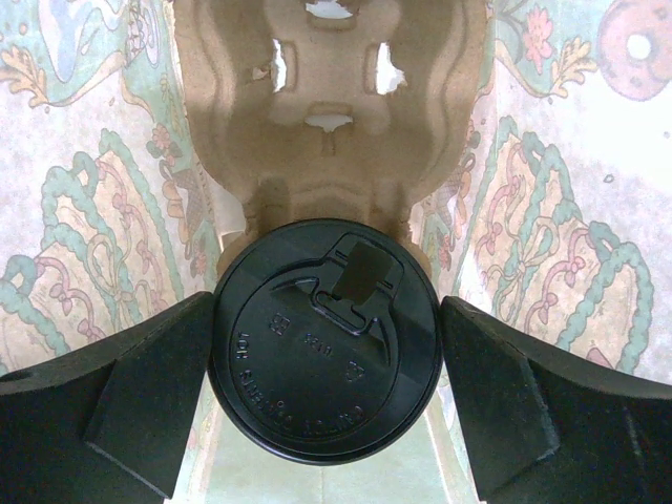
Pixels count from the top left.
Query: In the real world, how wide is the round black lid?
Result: approx. 7.5 cm
